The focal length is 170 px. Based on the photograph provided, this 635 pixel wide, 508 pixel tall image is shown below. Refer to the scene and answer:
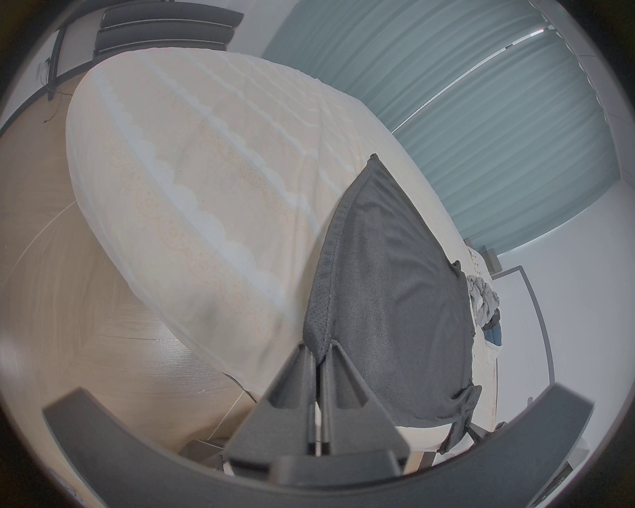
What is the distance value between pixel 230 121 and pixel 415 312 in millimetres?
319

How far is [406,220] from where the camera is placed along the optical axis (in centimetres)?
30.7

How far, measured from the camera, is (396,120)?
113.0 cm

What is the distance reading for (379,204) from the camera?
25.5 cm

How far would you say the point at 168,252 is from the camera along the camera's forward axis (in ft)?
0.273

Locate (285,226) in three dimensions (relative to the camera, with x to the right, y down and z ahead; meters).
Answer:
(-0.024, -0.022, 0.135)

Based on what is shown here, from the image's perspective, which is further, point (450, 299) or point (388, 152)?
point (388, 152)

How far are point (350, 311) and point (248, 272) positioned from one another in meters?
0.089

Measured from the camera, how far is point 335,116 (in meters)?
0.349

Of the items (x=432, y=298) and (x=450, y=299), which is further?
(x=450, y=299)

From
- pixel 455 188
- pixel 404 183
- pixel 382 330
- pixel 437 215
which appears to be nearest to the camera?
pixel 382 330

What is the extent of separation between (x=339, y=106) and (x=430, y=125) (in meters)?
1.190

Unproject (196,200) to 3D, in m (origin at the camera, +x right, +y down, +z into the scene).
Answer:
(-0.081, -0.036, 0.098)

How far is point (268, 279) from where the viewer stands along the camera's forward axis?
0.364 feet

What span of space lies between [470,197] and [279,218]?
1.916 m

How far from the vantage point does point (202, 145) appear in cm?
11.2

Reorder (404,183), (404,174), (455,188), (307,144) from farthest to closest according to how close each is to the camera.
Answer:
(455,188) > (404,174) > (404,183) > (307,144)

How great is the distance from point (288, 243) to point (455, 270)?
538 mm

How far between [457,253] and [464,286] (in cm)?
29.9

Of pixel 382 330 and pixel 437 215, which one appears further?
pixel 437 215

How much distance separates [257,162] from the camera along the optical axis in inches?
5.56

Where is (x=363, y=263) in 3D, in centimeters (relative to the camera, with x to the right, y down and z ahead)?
(4.9, 1.0, 17.5)

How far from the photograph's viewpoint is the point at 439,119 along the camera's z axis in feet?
3.147
